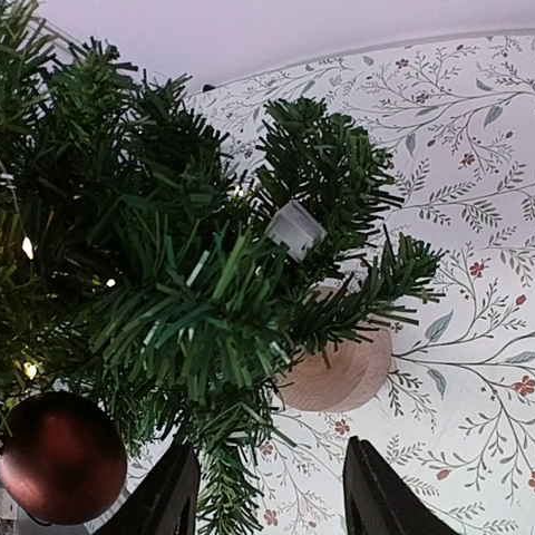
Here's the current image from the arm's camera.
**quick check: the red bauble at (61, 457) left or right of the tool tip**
left

